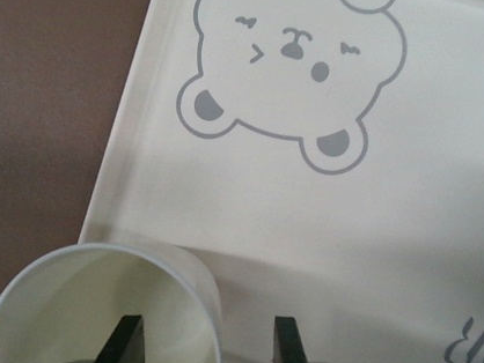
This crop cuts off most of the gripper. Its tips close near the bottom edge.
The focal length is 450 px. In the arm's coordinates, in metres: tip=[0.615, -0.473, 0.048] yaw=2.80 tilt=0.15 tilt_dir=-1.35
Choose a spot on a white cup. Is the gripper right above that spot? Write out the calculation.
White cup: pixel (55, 315)
Spot straight below the gripper: (212, 341)
Error right in the picture ≈ -0.057 m
Error up in the picture ≈ 0.015 m
Picture right, in the arm's axes = (cos(yaw), sin(yaw)) = (cos(2.80), sin(2.80)) = (-0.942, 0.335)
Picture up, in the arm's axes = (-sin(yaw), cos(yaw)) = (-0.335, -0.942)
Move = error right * picture right + error up * picture up = -0.057 * (-0.942, 0.335) + 0.015 * (-0.335, -0.942) = (0.049, -0.033) m
Target = tip + move = (0.615, -0.473) + (0.049, -0.033) = (0.664, -0.506) m
Length of the move = sqrt(0.049^2 + (-0.033)^2) = 0.059 m
Lined up (within 0.02 m)? 0.059 >= 0.02, so no
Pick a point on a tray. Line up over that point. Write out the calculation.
Tray: pixel (359, 124)
Spot straight below the gripper: (212, 341)
Error right in the picture ≈ 0.066 m
Error up in the picture ≈ 0.091 m
Picture right, in the arm's axes = (cos(yaw), sin(yaw)) = (cos(2.80), sin(2.80)) = (-0.942, 0.335)
Picture up, in the arm's axes = (-sin(yaw), cos(yaw)) = (-0.335, -0.942)
Move = error right * picture right + error up * picture up = 0.066 * (-0.942, 0.335) + 0.091 * (-0.335, -0.942) = (-0.093, -0.064) m
Target = tip + move = (0.615, -0.473) + (-0.093, -0.064) = (0.522, -0.537) m
Length of the move = sqrt((-0.093)^2 + (-0.064)^2) = 0.113 m
Lined up before the move (within 0.02 m)? 0.113 >= 0.02, so no
